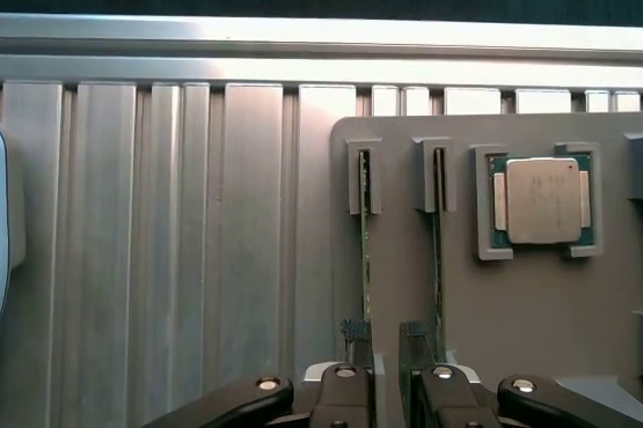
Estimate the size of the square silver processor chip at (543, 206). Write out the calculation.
Actual size ≈ 4.2 cm
Edge pixels: (543, 159), (543, 243)
Size in the image = 243 - 159 = 84 px
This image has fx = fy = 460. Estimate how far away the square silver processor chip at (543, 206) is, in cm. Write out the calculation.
Distance from the camera = focal length * actual size / size in the image = 460 * 4.2 / 84 = 23.0 cm
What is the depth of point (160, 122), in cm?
24.6
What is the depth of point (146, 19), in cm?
24.8
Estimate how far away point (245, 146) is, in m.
0.247
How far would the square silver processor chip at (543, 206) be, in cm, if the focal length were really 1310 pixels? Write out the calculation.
Distance from the camera = focal length * actual size / size in the image = 1310 * 4.2 / 84 = 65.5 cm
